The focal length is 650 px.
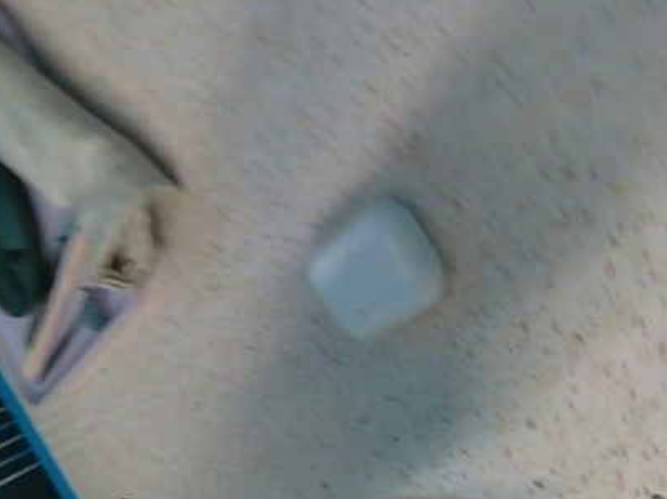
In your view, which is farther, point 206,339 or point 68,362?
point 68,362

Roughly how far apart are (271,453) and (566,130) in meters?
0.26

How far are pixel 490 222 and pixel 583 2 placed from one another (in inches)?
3.01

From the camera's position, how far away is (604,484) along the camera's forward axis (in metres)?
0.22

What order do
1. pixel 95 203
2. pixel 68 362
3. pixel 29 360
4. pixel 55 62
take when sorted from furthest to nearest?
pixel 29 360
pixel 68 362
pixel 55 62
pixel 95 203

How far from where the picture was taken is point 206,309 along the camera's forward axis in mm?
374

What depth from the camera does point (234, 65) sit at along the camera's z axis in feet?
0.98

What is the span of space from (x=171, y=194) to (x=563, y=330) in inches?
8.64

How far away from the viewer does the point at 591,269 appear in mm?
206

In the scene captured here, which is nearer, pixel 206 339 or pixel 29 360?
pixel 206 339

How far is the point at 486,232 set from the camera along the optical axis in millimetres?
230

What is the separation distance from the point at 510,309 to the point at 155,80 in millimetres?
218

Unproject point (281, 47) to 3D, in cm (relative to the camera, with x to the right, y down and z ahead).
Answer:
(-2.1, -8.3, 27.5)

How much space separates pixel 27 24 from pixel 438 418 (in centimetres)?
34.4

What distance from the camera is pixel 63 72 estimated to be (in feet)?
1.33

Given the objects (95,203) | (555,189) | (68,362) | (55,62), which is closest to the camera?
(555,189)

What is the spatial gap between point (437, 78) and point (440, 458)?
0.525 feet

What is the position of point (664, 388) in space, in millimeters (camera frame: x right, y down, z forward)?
(107, 45, 199)

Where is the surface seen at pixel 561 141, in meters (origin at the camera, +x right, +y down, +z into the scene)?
(0.072, -0.034, 0.202)

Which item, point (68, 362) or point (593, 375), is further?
point (68, 362)

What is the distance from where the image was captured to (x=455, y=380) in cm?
26.0

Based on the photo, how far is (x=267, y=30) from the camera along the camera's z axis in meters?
0.28

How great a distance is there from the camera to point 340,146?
26.7cm
